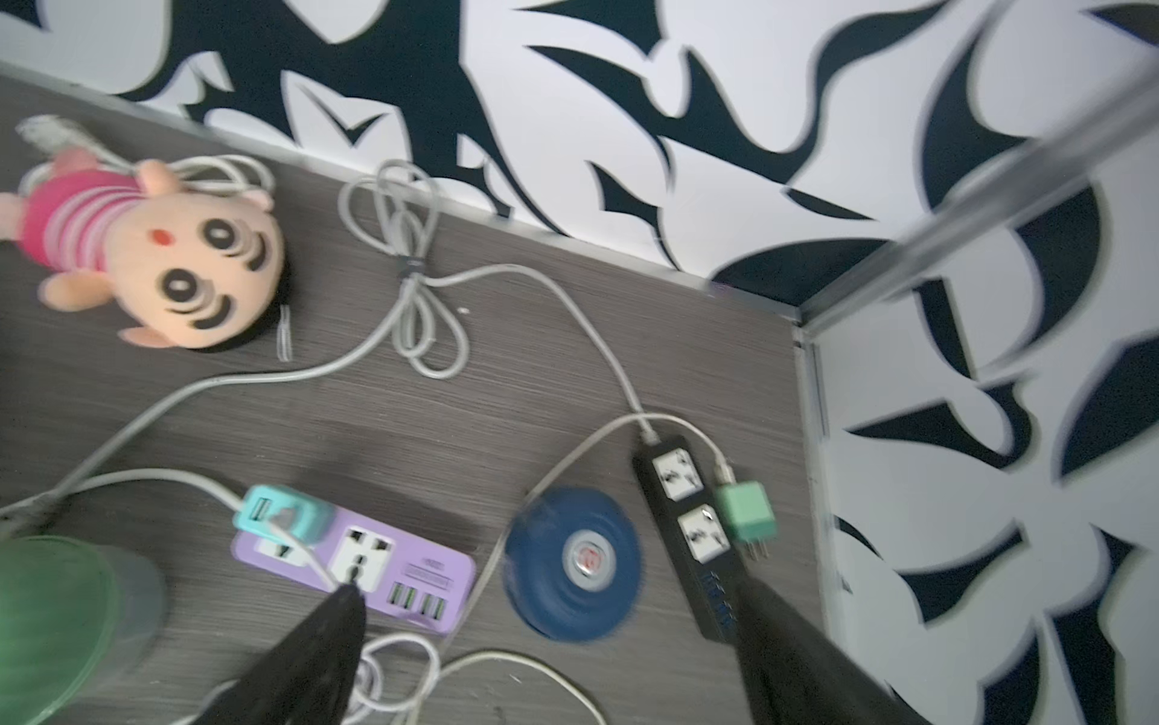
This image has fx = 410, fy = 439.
How much length does the green adapter have? Use centimeters. Roughly is fine. 7
Is the black power strip seen at (687,533) or the purple power strip seen at (407,565) the nearer one? purple power strip
